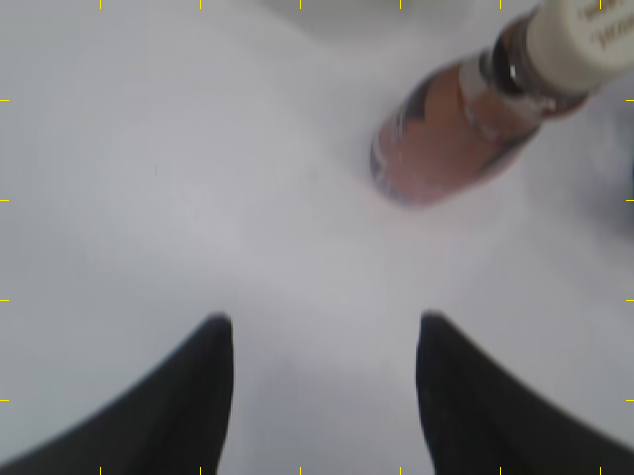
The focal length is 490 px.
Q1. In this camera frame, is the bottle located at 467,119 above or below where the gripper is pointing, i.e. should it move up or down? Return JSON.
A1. {"result": "up"}

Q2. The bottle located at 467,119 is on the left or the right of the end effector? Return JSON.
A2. {"result": "right"}

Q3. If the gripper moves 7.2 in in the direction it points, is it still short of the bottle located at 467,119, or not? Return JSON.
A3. {"result": false}

